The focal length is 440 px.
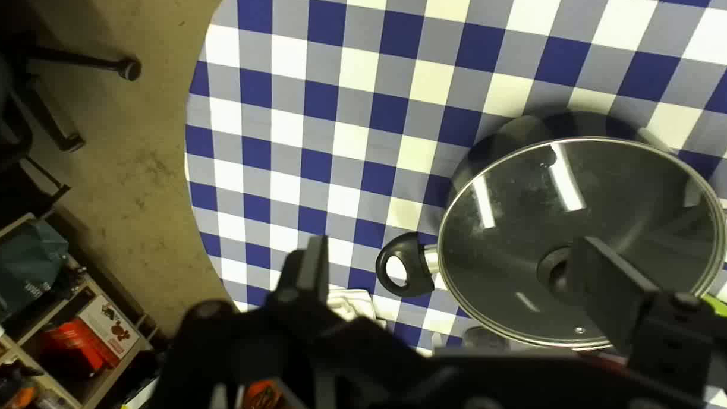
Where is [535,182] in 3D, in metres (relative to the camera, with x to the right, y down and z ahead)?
(0.154, -0.019, 0.388)

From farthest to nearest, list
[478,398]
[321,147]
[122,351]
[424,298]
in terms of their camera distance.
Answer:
[122,351], [424,298], [321,147], [478,398]

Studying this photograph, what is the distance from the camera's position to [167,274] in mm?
1921

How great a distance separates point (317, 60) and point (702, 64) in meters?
0.378

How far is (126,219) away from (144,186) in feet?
0.715

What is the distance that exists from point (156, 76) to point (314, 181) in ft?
3.667

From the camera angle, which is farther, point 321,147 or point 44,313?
point 44,313

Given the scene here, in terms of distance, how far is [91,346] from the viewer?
5.907 feet

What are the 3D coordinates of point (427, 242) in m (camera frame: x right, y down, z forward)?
(0.085, 0.051, 0.579)

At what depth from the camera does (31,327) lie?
159.1 centimetres

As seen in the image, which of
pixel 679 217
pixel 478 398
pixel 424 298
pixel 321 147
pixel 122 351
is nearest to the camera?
pixel 478 398

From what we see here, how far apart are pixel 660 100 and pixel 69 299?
2026 mm

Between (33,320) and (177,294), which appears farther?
(177,294)

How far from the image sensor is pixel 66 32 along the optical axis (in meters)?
1.421

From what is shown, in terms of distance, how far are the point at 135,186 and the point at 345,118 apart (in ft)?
4.785

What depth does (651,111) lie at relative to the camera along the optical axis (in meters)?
0.436

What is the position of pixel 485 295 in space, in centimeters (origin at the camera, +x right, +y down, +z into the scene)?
(13.1, 9.7, 46.7)

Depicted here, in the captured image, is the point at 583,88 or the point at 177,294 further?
the point at 177,294

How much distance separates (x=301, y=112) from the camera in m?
0.526

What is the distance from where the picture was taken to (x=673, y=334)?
95mm

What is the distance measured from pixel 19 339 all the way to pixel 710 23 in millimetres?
1996

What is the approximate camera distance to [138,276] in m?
1.969

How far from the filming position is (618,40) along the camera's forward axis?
411mm
